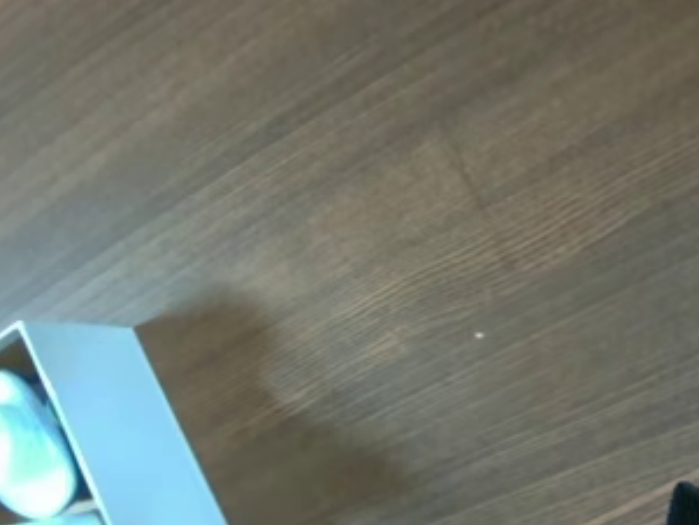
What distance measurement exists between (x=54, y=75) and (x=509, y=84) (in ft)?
1.04

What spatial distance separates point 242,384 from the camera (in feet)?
1.48

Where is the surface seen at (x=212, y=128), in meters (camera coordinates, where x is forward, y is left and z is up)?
(0.478, 0.088, 0.086)

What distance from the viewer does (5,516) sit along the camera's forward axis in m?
0.49

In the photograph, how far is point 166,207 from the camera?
1.582 ft

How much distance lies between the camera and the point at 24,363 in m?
0.41

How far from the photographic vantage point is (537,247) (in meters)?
0.41

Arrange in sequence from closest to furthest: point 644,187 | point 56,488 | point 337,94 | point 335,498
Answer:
point 56,488 → point 644,187 → point 335,498 → point 337,94

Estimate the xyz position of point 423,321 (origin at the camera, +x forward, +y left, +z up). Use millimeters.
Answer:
(424, -41, -33)

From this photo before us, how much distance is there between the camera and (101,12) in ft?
1.70

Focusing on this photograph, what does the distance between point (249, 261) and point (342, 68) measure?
131 millimetres

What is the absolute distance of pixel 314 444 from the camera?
43.4cm

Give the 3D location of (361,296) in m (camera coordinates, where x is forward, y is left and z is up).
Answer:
(0.436, -0.006, -0.019)

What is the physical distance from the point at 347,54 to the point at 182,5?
0.415 ft

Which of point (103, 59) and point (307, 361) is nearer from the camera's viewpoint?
point (307, 361)

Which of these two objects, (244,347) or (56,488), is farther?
(244,347)

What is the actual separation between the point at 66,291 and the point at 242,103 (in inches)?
6.80

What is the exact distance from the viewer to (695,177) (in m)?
0.39

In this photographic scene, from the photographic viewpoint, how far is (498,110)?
0.43 meters

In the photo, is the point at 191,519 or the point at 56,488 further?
the point at 191,519

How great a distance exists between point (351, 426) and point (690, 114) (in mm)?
247

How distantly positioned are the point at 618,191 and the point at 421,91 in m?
0.12

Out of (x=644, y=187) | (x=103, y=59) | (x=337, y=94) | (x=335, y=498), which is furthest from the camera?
(x=103, y=59)
